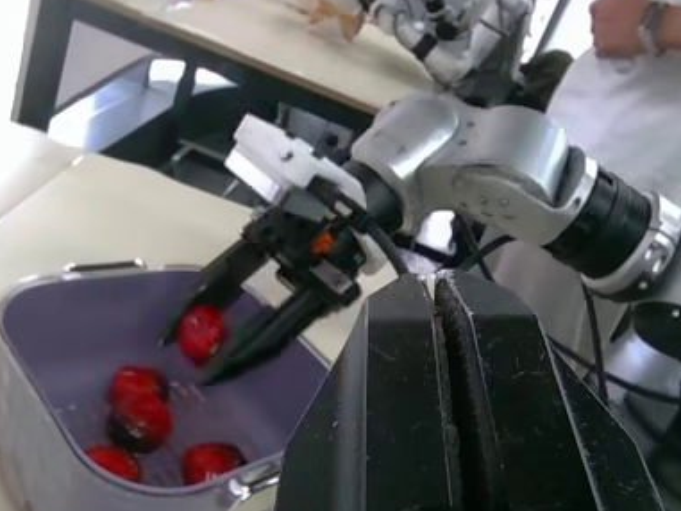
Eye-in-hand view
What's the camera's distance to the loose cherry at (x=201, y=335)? 0.370 meters
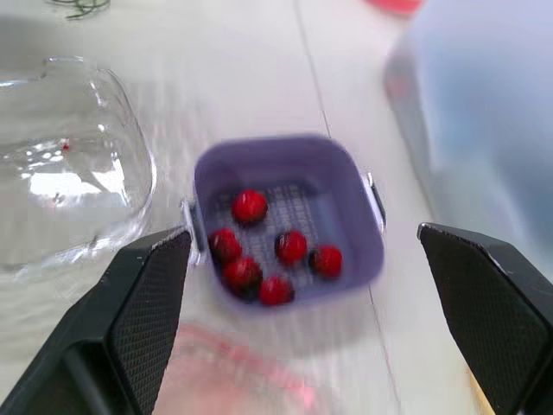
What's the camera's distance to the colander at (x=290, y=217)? 0.328 meters
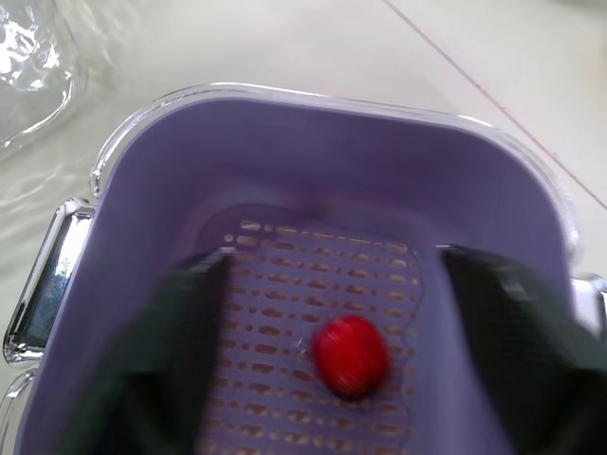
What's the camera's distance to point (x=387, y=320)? 0.168 meters
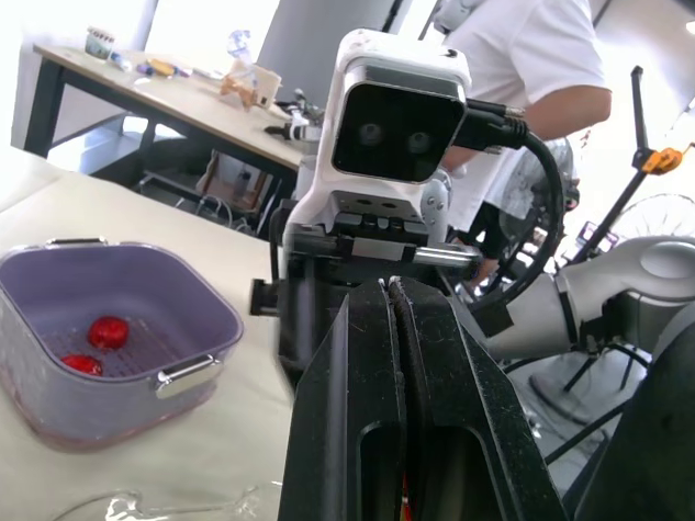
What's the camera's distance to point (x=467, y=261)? 0.175 meters
